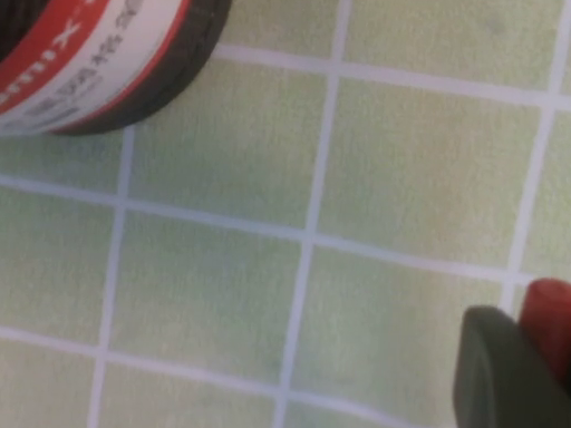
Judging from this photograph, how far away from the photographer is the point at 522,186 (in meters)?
0.158

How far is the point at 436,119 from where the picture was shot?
0.158 metres

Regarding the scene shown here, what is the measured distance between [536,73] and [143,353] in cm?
11.9

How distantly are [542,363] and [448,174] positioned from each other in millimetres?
77

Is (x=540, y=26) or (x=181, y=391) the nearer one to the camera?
(x=540, y=26)

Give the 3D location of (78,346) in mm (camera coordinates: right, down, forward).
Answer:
(-55, 36, 180)

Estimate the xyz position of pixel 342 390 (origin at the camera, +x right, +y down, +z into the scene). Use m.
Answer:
(0.015, 0.045, 0.171)

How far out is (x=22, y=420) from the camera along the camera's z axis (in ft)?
0.609

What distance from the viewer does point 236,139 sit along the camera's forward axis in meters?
0.166

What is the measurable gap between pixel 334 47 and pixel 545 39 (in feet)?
0.154

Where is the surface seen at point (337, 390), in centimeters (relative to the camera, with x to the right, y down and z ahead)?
(1.3, 4.5, 17.1)

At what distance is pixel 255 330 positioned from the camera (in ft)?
0.565

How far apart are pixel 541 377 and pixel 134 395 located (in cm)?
12.2

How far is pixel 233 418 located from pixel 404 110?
90 millimetres

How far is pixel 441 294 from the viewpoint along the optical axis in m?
0.164

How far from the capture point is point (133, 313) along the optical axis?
177 mm

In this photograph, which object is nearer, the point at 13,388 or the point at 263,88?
the point at 263,88

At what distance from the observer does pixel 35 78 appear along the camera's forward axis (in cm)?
9.8

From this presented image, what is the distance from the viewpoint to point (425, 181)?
0.527 feet

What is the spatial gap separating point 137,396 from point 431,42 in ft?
0.383
